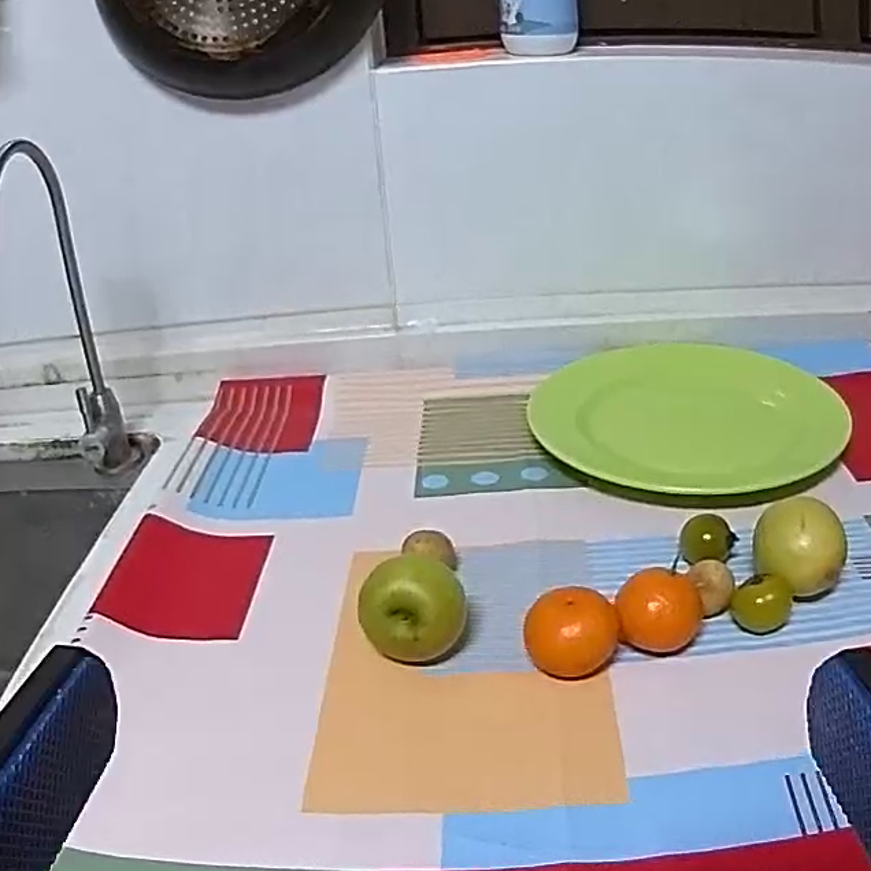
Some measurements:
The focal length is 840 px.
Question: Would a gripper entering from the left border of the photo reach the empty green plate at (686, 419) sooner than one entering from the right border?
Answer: no

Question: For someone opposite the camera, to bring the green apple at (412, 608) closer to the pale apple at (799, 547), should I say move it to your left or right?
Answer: left

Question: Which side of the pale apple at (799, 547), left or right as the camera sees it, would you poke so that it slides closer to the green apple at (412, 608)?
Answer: right

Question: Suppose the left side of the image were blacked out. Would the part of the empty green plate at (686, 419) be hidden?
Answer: no

